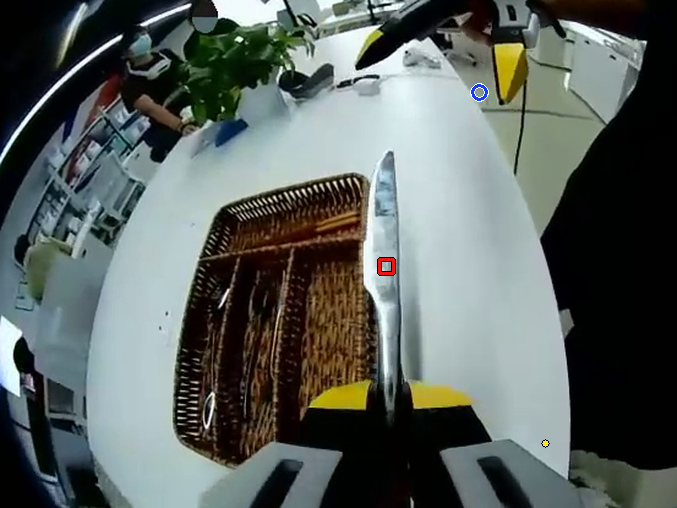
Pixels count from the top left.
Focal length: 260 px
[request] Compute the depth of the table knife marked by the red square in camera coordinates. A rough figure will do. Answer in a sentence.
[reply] It's about 13 centimetres away.
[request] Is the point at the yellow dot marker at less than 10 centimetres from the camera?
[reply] No
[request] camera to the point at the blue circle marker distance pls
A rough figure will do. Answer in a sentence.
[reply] It's 156 centimetres away.
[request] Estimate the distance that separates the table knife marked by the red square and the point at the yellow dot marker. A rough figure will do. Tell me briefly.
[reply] 24 centimetres or so.
